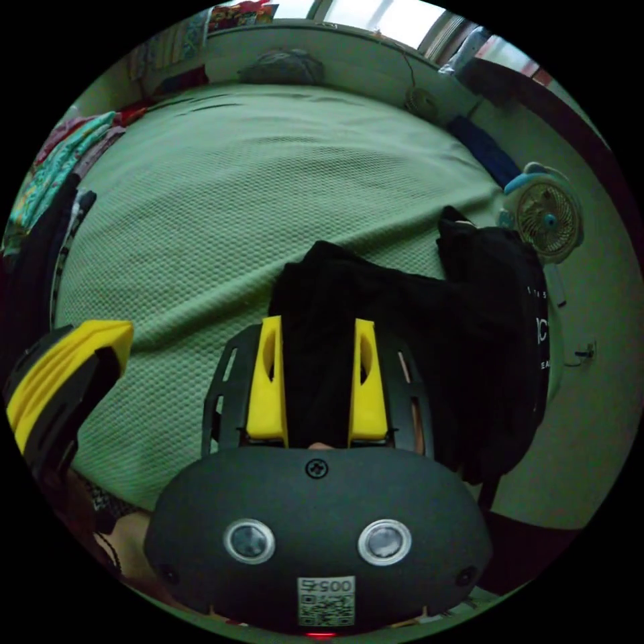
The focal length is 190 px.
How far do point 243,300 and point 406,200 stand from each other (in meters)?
0.336

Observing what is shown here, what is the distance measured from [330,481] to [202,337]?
18.4cm

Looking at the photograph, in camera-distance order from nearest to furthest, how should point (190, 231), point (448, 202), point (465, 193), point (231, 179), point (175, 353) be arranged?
point (175, 353), point (190, 231), point (231, 179), point (448, 202), point (465, 193)

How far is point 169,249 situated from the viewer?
0.174 metres

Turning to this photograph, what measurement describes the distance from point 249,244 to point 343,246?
11.4 centimetres

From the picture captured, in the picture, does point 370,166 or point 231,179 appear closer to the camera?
point 231,179

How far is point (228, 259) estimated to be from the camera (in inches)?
7.49

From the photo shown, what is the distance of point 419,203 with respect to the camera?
11.42 inches

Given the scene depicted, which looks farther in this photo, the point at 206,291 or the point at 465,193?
the point at 465,193

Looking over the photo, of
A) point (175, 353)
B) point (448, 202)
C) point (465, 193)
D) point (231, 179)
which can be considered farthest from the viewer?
point (465, 193)

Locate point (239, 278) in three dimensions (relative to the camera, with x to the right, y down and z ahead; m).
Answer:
(-0.089, -0.051, 0.184)

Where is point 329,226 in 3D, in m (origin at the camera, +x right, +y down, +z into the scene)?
(0.008, -0.135, 0.232)

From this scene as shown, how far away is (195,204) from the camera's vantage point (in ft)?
0.633

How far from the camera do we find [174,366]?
15.7 centimetres

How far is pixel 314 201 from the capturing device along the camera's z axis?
9.44 inches

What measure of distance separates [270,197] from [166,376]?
261 mm

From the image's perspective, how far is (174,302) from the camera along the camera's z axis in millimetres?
167

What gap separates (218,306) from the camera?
17.3 cm

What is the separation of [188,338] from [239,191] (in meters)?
0.212

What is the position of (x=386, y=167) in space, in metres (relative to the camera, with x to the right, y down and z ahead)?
(0.131, -0.334, 0.299)

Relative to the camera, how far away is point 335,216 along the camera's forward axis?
238 mm

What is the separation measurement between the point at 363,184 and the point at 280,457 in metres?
0.382

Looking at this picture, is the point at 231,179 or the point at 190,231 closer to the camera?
the point at 190,231
